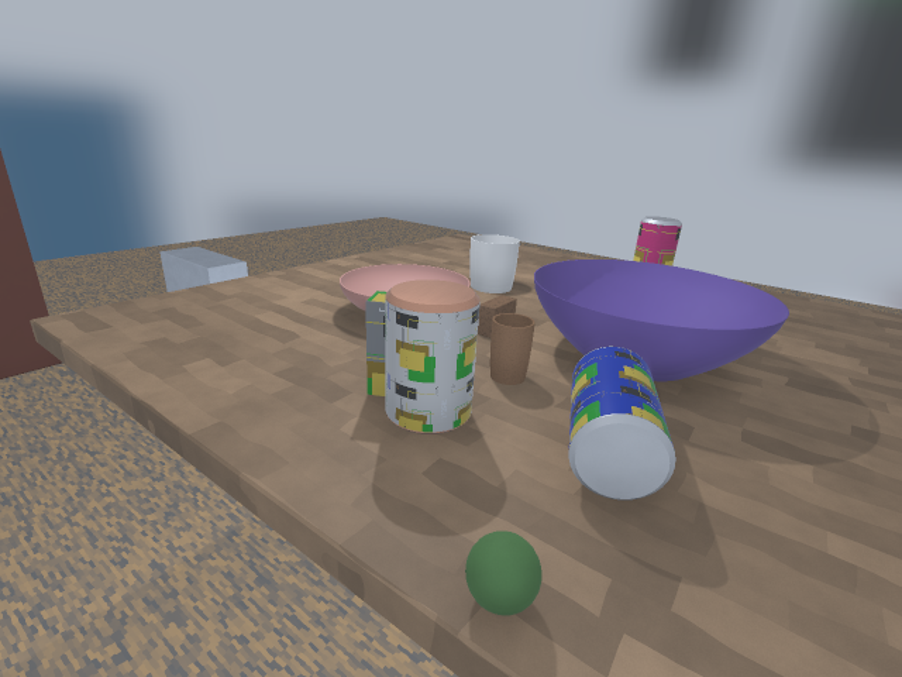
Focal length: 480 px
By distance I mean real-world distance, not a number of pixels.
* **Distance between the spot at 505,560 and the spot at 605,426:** 12 centimetres
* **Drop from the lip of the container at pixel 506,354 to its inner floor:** 6 centimetres
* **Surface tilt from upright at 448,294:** 90 degrees
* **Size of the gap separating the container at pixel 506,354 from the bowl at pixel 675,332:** 3 centimetres
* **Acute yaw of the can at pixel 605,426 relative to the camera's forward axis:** 13 degrees
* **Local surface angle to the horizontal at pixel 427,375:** 90 degrees
